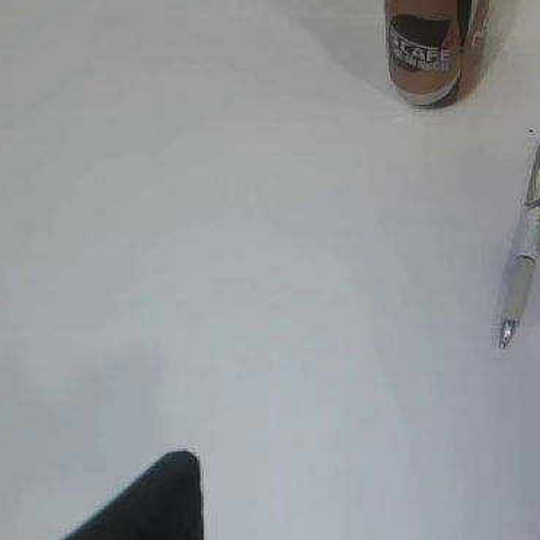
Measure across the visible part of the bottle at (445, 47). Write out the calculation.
Physical size: about 5.3 cm
Edge pixels: (387, 47), (482, 47)
Size in the image = 482 - 387 = 95 px
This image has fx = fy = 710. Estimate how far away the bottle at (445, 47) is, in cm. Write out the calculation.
Distance from the camera = focal length * physical size / size in the image = 710 * 5.3 / 95 = 39.6 cm
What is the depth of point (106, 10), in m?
0.486
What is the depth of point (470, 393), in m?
0.404
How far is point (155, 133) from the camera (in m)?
0.461
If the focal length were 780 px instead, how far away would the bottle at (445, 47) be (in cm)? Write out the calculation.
Distance from the camera = focal length * physical size / size in the image = 780 * 5.3 / 95 = 43.5 cm
